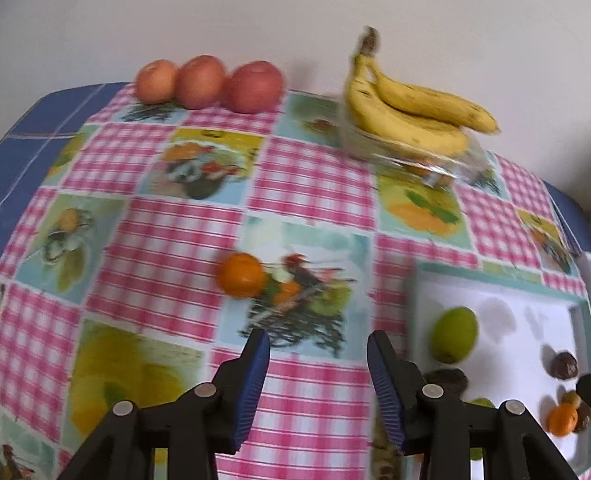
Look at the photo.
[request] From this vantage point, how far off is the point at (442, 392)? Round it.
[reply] 0.07 m.
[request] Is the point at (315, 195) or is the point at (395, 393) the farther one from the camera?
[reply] The point at (315, 195).
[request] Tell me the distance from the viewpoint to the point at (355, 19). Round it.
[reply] 0.30 m.
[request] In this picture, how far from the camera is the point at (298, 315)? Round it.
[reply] 0.22 m.
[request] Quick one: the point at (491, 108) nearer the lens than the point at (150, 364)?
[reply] Nope.
